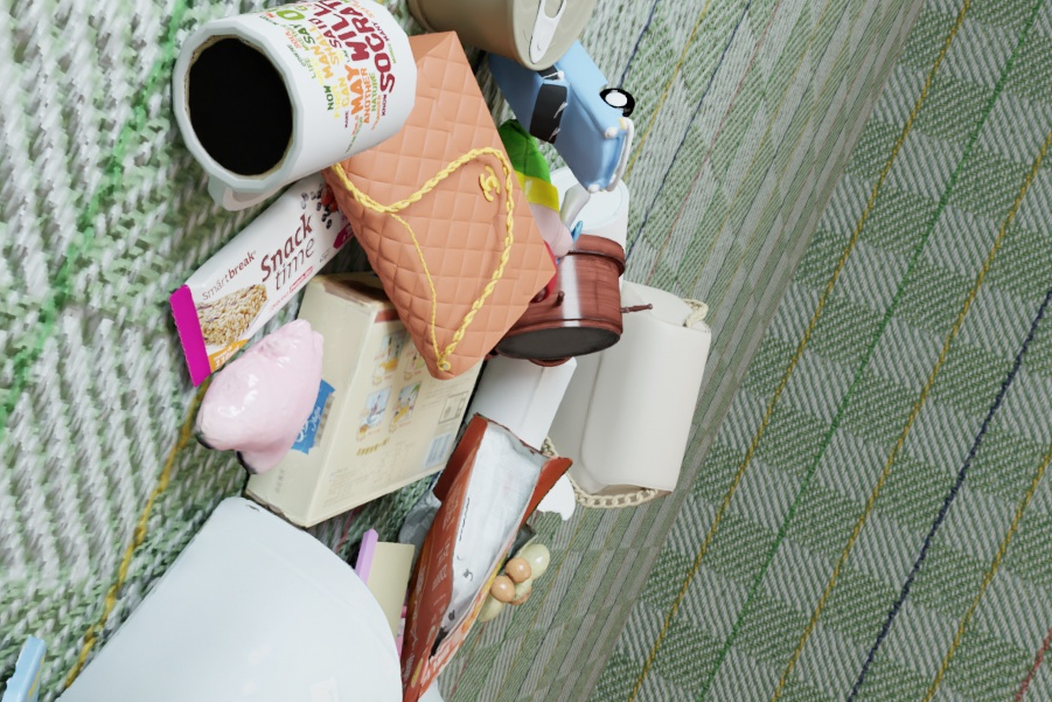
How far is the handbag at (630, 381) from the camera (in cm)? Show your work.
Edge pixels: (655, 287), (597, 507)
Actual size ≈ 21.4 cm
Size in the image = √((655 − 597)² + (507 − 287)²) = 228 px
Focal length ≈ 1070 px
Distance from the camera = focal length × actual size / size in the image = 1070 × 21.4 / 228 = 100.4 cm
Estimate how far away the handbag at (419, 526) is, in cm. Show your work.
Edge pixels: (423, 494), (529, 598)
Actual size ≈ 13.8 cm
Size in the image = √((529 − 423)² + (598 − 494)²) = 148 px
Distance from the camera = focal length × actual size / size in the image = 1070 × 13.8 / 148 = 99.8 cm
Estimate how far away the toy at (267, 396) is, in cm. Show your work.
Edge pixels: (301, 319), (228, 450)
Actual size ≈ 8.6 cm
Size in the image = √((301 − 228)² + (450 − 319)²) = 150 px
Distance from the camera = focal length × actual size / size in the image = 1070 × 8.6 / 150 = 61.3 cm
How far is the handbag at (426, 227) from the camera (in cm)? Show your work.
Edge pixels: (410, 40), (527, 309)
Actual size ≈ 17.1 cm
Size in the image = √((527 − 410)² + (309 − 40)²) = 293 px
Distance from the camera = focal length × actual size / size in the image = 1070 × 17.1 / 293 = 62.4 cm
